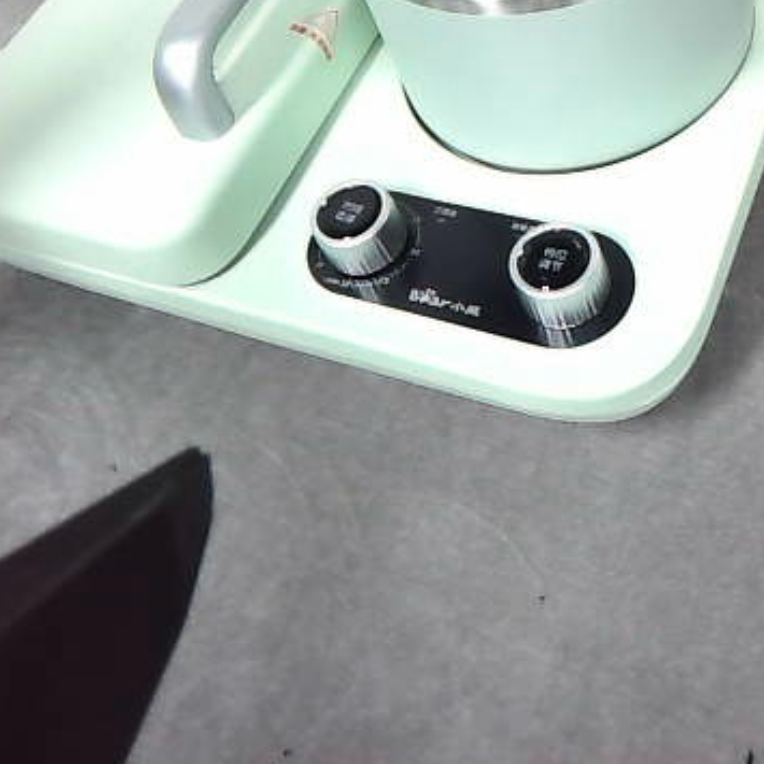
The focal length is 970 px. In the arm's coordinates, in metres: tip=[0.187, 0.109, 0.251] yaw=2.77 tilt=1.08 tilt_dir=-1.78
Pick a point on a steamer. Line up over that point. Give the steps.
Steamer: at (579, 54)
Where the gripper would land: below the picture
Offset right in the picture ≈ -0.008 m
Offset up in the picture ≈ 0.203 m
Picture right, in the arm's axes = (cos(yaw), sin(yaw)) = (cos(2.77), sin(2.77)) = (-0.932, 0.363)
Picture up, in the arm's axes = (-sin(yaw), cos(yaw)) = (-0.363, -0.932)
Move = offset right × picture right + offset up × picture up = -0.008 × (-0.932, 0.363) + 0.203 × (-0.363, -0.932) = (-0.066, -0.192) m
New position = tip + move = (0.187, 0.109) + (-0.066, -0.192) = (0.121, -0.083) m
Length of the move = √((-0.066)² + (-0.192)²) = 0.203 m
Already lined up (within 0.02 m)? 0.203 ≥ 0.02, so no
